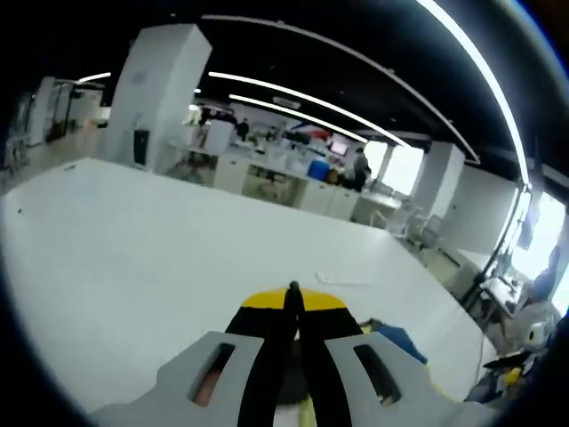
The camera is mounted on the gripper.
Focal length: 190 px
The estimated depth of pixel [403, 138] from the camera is 4.90 meters.
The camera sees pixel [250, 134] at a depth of 5.79 meters.
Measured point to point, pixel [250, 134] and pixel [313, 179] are 4.28 meters apart.
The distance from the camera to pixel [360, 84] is 3.03 meters.
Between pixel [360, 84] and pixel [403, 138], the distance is 2.84 meters.
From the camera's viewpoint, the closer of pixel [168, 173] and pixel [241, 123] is pixel [168, 173].
